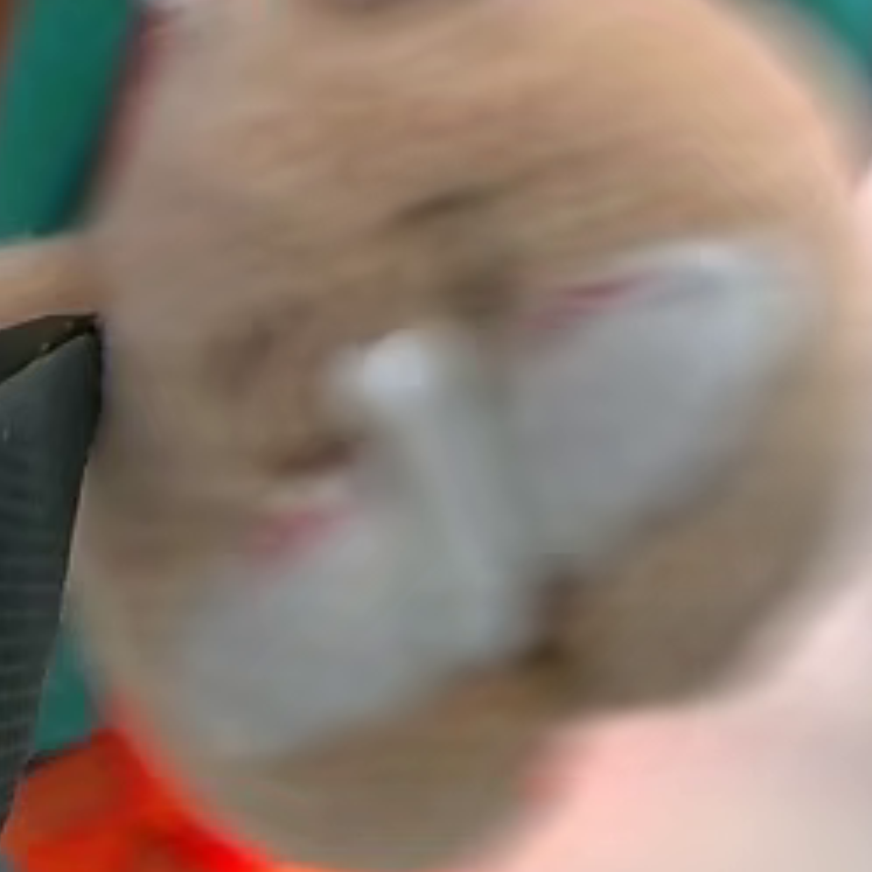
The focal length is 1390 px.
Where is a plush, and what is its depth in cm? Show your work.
Location: (464, 264)
Opposite edges: (204, 1), (693, 694)
Size in the image = √((693 - 204)² + (694 - 1)²) = 848 px
Actual size ≈ 6.0 cm
Distance = focal length × actual size / size in the image = 1390 × 6.0 / 848 = 9.8 cm
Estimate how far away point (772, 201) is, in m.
0.09
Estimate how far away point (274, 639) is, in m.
0.10
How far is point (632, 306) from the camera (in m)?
0.09
